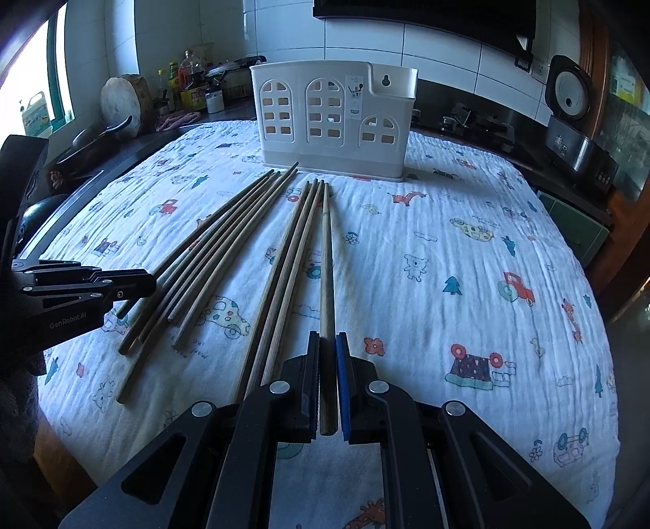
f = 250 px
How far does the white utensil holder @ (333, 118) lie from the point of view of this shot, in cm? roughly 23.9 centimetres
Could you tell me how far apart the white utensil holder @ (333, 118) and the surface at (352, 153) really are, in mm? roughly 47 millimetres
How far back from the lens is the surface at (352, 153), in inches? roughly 10.5 inches
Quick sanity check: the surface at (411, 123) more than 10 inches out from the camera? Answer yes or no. yes
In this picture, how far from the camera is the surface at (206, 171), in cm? roughly 30.7 centimetres
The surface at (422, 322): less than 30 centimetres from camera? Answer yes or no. yes
